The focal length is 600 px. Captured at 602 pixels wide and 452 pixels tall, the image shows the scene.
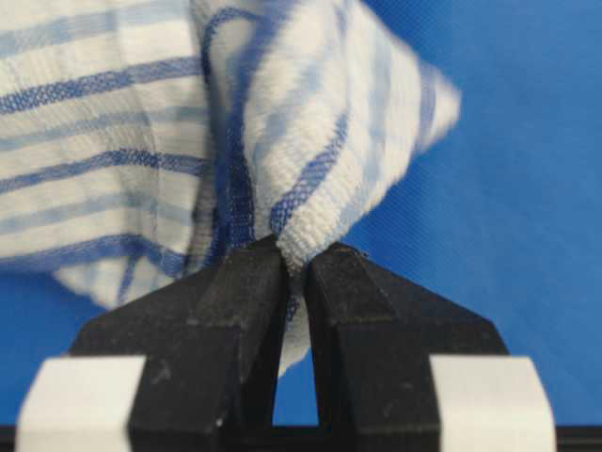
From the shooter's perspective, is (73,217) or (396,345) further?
(73,217)

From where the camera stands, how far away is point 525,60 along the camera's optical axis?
0.209 metres

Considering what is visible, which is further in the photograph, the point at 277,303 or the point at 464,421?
the point at 277,303

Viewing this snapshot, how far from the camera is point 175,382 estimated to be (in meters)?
0.074

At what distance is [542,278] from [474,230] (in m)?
0.030

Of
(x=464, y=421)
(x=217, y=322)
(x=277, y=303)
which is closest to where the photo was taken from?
(x=464, y=421)

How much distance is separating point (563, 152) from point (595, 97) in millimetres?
23

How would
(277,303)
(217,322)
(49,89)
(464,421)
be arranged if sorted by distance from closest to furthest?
(464,421) → (217,322) → (277,303) → (49,89)

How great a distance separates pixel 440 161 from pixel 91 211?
11.8 cm

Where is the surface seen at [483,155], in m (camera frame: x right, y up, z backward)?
(0.068, 0.023, -0.210)

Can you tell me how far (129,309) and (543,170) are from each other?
0.168m

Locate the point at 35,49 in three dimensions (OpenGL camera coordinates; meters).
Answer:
(-0.071, 0.048, -0.166)

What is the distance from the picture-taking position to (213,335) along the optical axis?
0.086 meters

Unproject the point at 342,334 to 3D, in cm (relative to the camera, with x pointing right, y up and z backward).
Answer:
(0.8, -1.7, -8.8)

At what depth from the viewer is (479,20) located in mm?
207

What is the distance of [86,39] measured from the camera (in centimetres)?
16.7

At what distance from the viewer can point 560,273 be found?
0.214m

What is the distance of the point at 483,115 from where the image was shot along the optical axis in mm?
209

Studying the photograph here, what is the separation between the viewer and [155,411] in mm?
68

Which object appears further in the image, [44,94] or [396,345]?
[44,94]

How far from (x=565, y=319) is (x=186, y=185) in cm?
14.2

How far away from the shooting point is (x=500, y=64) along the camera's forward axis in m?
0.209

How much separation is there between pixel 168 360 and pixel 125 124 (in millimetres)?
114
